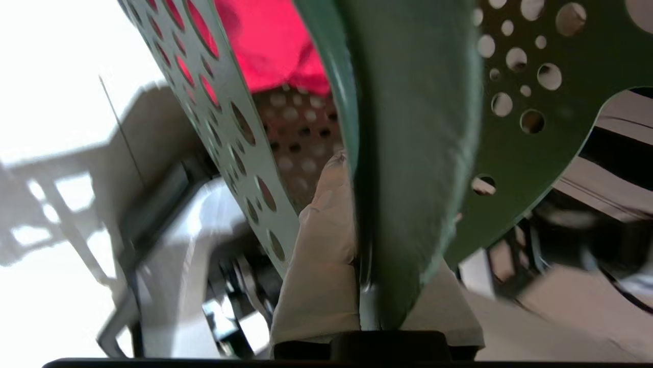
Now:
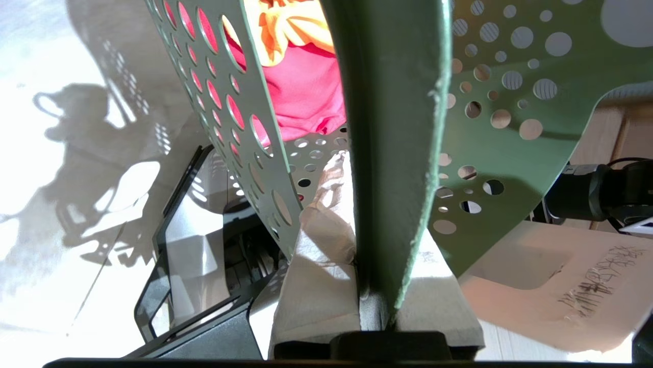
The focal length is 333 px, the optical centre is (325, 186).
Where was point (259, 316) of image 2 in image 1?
out of view
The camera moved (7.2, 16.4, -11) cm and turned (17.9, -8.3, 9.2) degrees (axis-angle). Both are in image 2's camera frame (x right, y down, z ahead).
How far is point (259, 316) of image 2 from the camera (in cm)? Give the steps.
Match in image 1: out of view, so can't triangulate
Depth ≈ 32.3 cm
